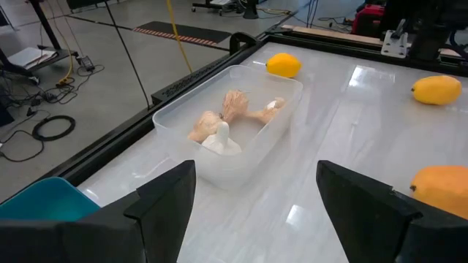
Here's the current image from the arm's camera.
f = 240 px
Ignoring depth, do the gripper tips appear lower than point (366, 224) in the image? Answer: No.
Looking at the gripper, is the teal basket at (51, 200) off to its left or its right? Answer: Left.
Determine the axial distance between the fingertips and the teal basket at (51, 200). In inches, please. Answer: ~3.5 in.
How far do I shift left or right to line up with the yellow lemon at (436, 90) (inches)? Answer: 12.8 in right.
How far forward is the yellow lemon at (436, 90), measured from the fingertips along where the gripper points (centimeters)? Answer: ~29.9 cm.
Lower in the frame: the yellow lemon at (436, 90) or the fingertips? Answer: The fingertips.
